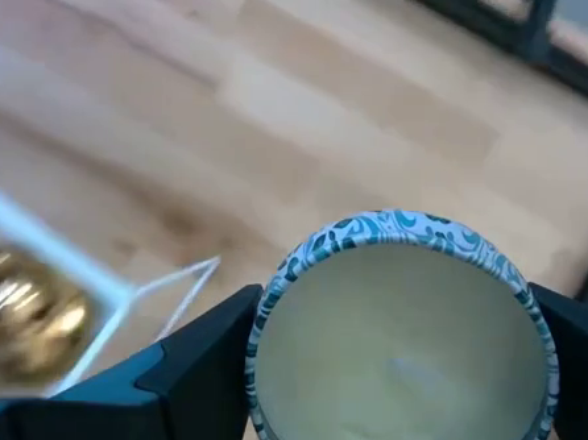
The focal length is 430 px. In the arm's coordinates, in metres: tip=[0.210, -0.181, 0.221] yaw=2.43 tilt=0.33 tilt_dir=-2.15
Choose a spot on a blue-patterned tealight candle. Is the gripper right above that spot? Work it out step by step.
Blue-patterned tealight candle: pixel (402, 349)
Where the gripper would land: (399, 309)
Error right in the image ≈ 0.000 m
Error up in the image ≈ -0.003 m
Image right, in the arm's axes = (cos(yaw), sin(yaw)) = (cos(2.43), sin(2.43)) = (-0.757, 0.653)
Image up, in the arm's axes = (-sin(yaw), cos(yaw)) = (-0.653, -0.757)
Move = error right * image right + error up * image up = 0.000 * (-0.757, 0.653) + (-0.003) * (-0.653, -0.757) = (0.002, 0.002) m
Target = tip + move = (0.210, -0.181) + (0.002, 0.002) = (0.212, -0.179) m
Distance to move = sqrt(0.002^2 + 0.002^2) = 0.003 m
Lined up (within 0.02 m)? 0.003 < 0.02, so yes
